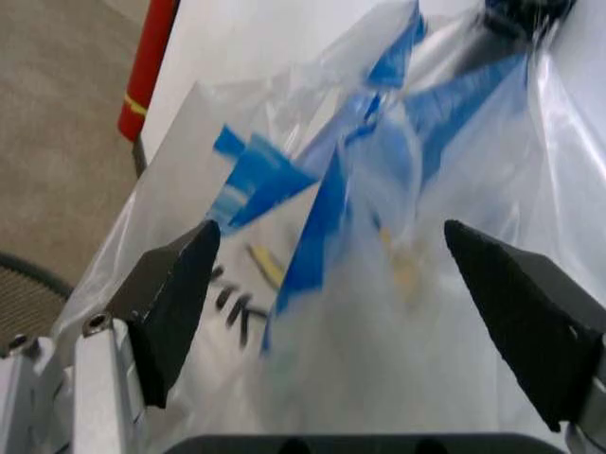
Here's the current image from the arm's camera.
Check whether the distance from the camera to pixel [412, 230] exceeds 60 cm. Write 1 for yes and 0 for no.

0

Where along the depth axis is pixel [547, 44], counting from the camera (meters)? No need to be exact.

~0.22 m

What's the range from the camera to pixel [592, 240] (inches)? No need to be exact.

~7 in

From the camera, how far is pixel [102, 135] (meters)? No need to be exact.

~0.88 m

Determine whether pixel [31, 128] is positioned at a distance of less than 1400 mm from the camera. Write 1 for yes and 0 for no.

1

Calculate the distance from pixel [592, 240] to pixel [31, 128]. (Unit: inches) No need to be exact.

~40 in

